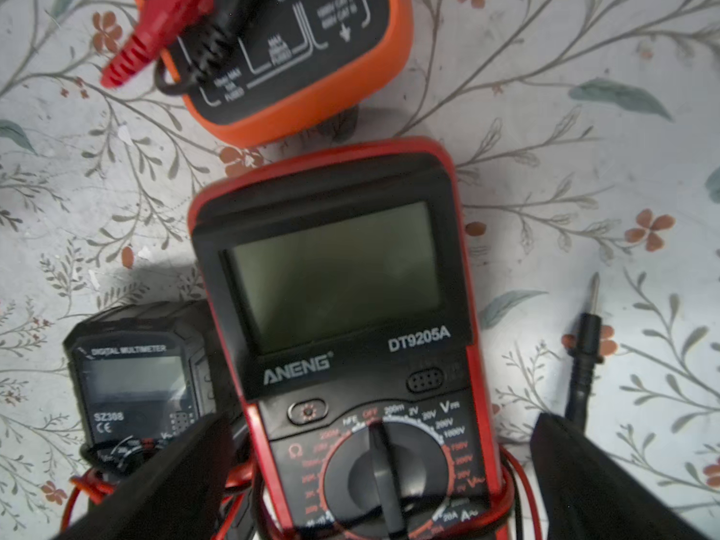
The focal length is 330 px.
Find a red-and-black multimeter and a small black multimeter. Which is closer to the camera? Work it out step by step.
Red-and-black multimeter: pixel (329, 237), depth ≈ 10.3 cm
Small black multimeter: pixel (145, 359), depth ≈ 14.0 cm
Comparison: 10.3 < 14.0
Answer: red-and-black multimeter
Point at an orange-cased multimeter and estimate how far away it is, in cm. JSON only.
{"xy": [323, 48], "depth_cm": 9.5}
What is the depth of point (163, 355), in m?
0.139
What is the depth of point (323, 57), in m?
0.096
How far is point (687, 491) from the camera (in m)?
0.147
